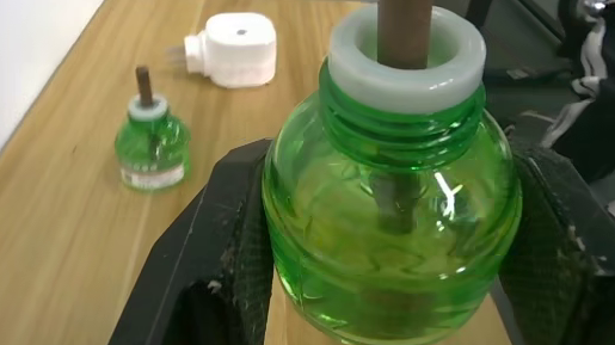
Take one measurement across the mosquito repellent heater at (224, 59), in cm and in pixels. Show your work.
True size: about 6.0 cm
Edge pixels: (224, 13), (224, 87)
Size in the image = 87 - 13 = 74 px
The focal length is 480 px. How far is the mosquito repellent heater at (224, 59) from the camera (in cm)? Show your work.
Depth = focal length * true size / size in the image = 480 * 6.0 / 74 = 38.9 cm
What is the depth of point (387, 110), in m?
0.062
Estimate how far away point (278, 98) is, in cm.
38.8
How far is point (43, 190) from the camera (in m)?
0.290
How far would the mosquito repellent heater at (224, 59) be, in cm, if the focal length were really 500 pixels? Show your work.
Depth = focal length * true size / size in the image = 500 * 6.0 / 74 = 40.5 cm
